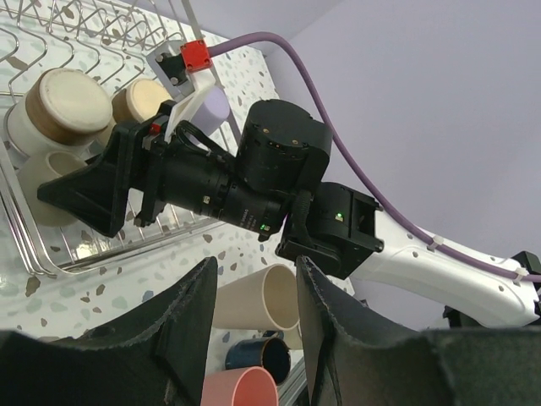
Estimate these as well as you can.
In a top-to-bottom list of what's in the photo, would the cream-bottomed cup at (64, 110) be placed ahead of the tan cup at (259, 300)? Yes
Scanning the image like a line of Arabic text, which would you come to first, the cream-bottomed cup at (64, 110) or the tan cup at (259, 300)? The tan cup
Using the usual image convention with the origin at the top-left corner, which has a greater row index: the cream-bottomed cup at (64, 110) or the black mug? The black mug
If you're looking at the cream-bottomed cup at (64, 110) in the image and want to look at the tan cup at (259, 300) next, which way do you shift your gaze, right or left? Right
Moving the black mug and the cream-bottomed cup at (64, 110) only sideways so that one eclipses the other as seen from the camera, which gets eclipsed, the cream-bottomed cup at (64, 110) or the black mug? The black mug
